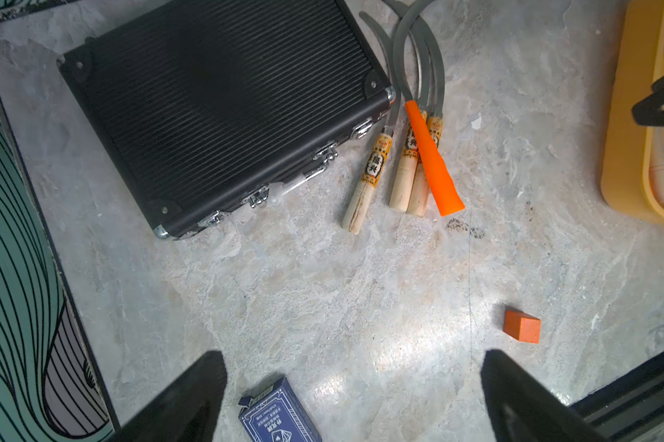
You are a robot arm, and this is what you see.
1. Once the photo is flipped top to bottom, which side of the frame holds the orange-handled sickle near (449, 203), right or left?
right
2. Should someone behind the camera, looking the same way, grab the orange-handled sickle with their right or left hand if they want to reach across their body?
left
